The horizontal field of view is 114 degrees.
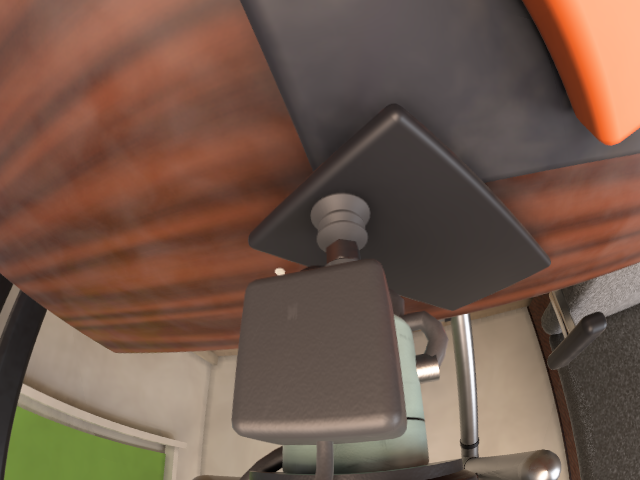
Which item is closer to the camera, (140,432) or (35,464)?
(35,464)

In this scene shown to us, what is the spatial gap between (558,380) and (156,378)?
8.195 feet

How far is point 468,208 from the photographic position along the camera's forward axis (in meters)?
0.139

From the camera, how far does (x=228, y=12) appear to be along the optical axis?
0.329ft

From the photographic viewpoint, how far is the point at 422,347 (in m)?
2.011

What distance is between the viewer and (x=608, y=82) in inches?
2.60

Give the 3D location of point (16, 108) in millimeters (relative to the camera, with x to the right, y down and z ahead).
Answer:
(-172, -75, 114)

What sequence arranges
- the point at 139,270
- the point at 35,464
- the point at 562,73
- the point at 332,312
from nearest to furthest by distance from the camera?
the point at 332,312 → the point at 562,73 → the point at 139,270 → the point at 35,464

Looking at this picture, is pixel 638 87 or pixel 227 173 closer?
pixel 638 87

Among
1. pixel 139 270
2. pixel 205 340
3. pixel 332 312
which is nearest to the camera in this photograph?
pixel 332 312

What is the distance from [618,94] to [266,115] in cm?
14.4

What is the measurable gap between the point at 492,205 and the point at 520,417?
2.080 m

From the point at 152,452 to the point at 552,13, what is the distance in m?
2.204

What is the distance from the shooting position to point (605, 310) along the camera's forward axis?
29.89 inches

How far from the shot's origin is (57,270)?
0.763 ft

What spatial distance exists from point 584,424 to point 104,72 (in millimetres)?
1233

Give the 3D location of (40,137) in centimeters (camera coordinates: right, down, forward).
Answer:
(-16.3, -6.0, 13.1)

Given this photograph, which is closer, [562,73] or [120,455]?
[562,73]

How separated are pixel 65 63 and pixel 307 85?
12.1 cm

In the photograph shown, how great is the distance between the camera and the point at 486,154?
0.127 m

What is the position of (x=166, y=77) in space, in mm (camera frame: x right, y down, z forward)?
(-68, -72, 119)

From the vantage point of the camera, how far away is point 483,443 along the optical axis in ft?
4.855

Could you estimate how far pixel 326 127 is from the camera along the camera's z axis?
0.120m
